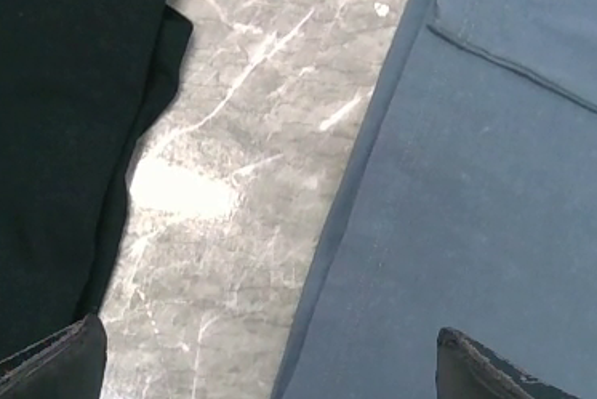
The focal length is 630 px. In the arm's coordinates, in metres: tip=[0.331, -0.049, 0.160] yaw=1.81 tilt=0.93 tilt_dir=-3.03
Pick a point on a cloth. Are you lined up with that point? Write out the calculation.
Cloth: pixel (575, 181)
Where the gripper would land if lowered straight down: (230, 313)
Error right in the image: about 0.172 m
Error up in the image: about 0.067 m
Image right, in the arm's axes = (cos(yaw), sin(yaw)) = (cos(1.81), sin(1.81)) = (-0.237, 0.972)
Image up, in the arm's axes = (-sin(yaw), cos(yaw)) = (-0.972, -0.237)
Move = error right * image right + error up * image up = 0.172 * (-0.237, 0.972) + 0.067 * (-0.972, -0.237) = (-0.106, 0.151) m
Target = tip + move = (0.331, -0.049) + (-0.106, 0.151) = (0.225, 0.102) m
Length of the move = sqrt((-0.106)^2 + 0.151^2) = 0.184 m
Lined up (within 0.02 m)? 0.184 >= 0.02, so no
